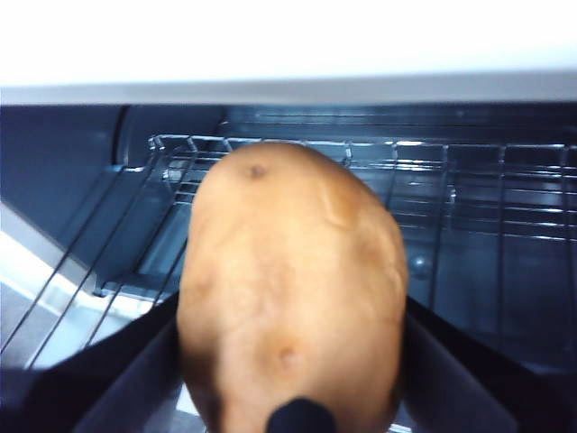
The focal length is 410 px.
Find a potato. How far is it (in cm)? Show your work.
Pixel: (291, 304)
Edges: (283, 404), (304, 147)
Size in pixels = sqrt((304 - 283)^2 + (404 - 147)^2) = 258 px
True size: about 5.6 cm
Depth = focal length * true size / size in pixels = 410 * 5.6 / 258 = 8.9 cm
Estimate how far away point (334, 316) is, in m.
0.081
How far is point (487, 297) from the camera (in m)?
0.203
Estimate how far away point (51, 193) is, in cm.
20.6
